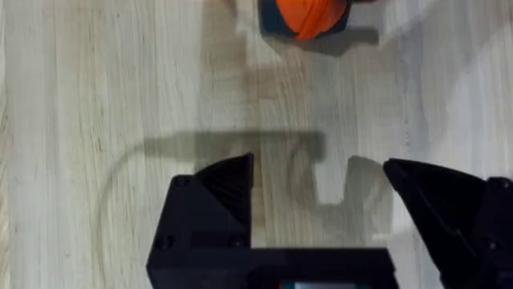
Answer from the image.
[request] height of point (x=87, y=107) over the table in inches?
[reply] 0.0
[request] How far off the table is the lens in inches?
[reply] 10.6
